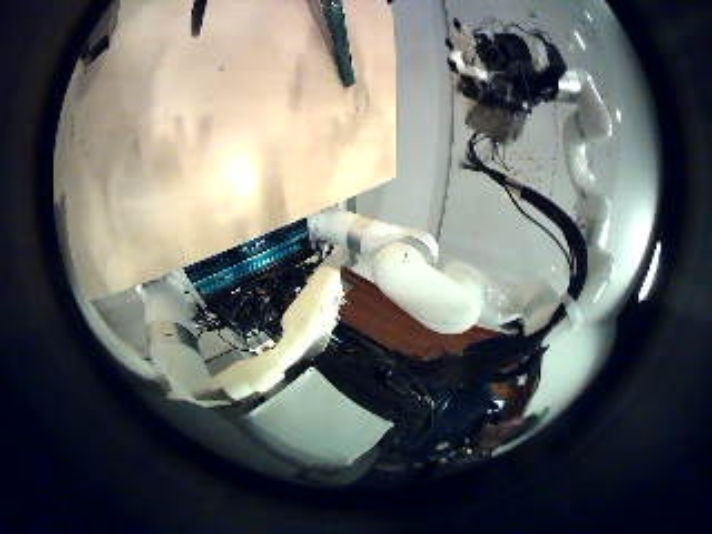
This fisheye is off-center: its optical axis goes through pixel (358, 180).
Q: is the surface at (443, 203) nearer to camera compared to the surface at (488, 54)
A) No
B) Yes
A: A
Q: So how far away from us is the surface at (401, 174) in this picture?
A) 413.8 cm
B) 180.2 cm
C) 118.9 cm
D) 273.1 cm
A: C
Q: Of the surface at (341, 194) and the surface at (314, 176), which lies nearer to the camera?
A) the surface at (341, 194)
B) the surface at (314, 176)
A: B
